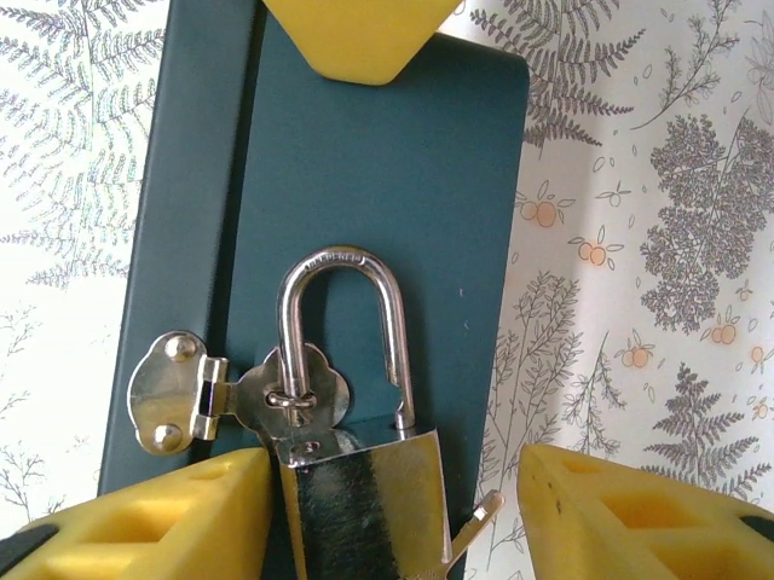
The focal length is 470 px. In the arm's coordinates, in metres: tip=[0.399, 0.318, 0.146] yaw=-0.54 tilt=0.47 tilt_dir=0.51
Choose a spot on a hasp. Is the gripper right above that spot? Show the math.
Hasp: pixel (195, 392)
Spot straight below the gripper: (396, 469)
Offset right in the picture ≈ -0.038 m
Offset up in the picture ≈ 0.017 m
Picture right, in the arm's axes = (cos(yaw), sin(yaw)) = (cos(-0.54), sin(-0.54)) = (0.858, -0.514)
Picture up, in the arm's axes = (-sin(yaw), cos(yaw)) = (0.514, 0.858)
Move = offset right × picture right + offset up × picture up = -0.038 × (0.858, -0.514) + 0.017 × (0.514, 0.858) = (-0.024, 0.034) m
New position = tip + move = (0.399, 0.318) + (-0.024, 0.034) = (0.375, 0.352) m
Distance to move = √((-0.024)² + 0.034²) = 0.042 m
Lined up (within 0.02 m)? 0.042 ≥ 0.02, so no
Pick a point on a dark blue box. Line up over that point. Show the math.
Dark blue box: pixel (399, 169)
Spot straight below the gripper: (396, 469)
Offset right in the picture ≈ 0.004 m
Offset up in the picture ≈ 0.061 m
Picture right, in the arm's axes = (cos(yaw), sin(yaw)) = (cos(-0.54), sin(-0.54)) = (0.858, -0.514)
Picture up, in the arm's axes = (-sin(yaw), cos(yaw)) = (0.514, 0.858)
Move = offset right × picture right + offset up × picture up = 0.004 × (0.858, -0.514) + 0.061 × (0.514, 0.858) = (0.035, 0.050) m
New position = tip + move = (0.399, 0.318) + (0.035, 0.050) = (0.434, 0.368) m
Distance to move = √(0.035² + 0.050²) = 0.061 m
Already lined up (within 0.02 m)? 0.061 ≥ 0.02, so no
